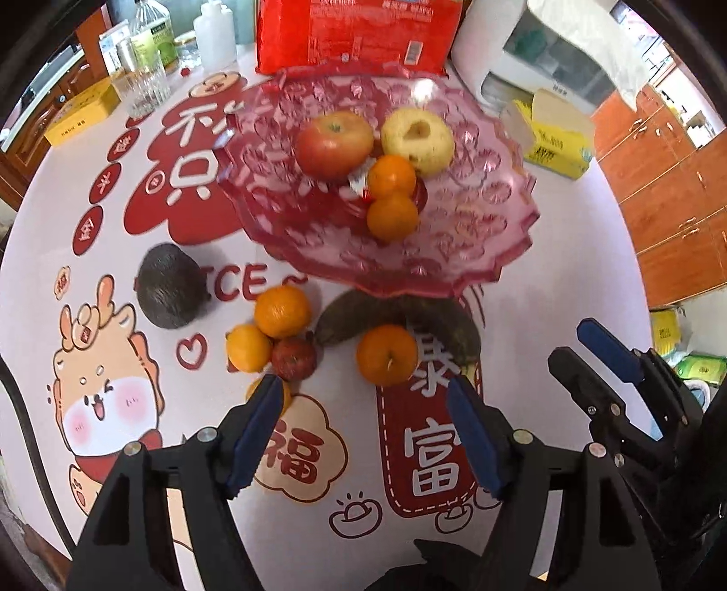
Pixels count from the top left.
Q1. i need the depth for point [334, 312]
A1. 19.6 cm

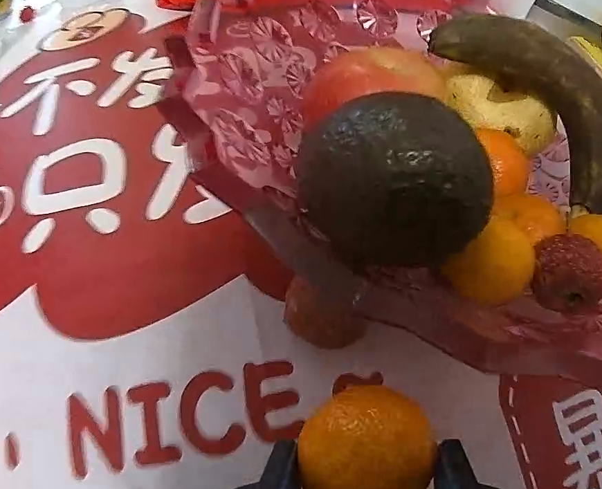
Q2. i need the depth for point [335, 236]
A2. 12.5 cm

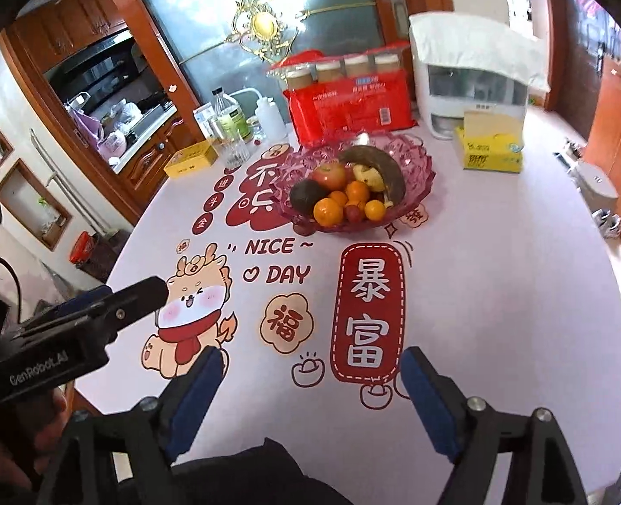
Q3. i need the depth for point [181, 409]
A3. 7.0 cm

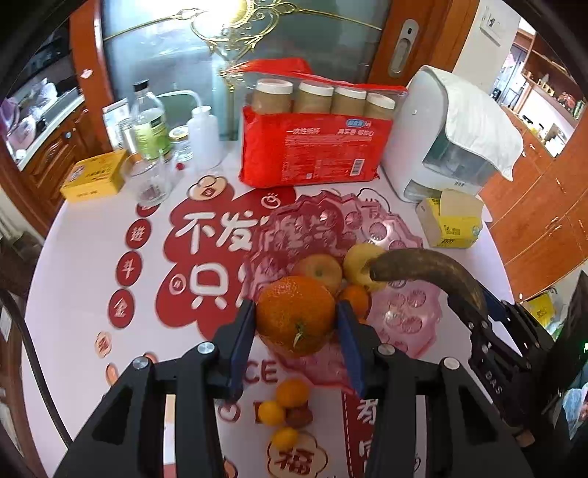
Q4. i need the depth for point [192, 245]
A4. 33.4 cm

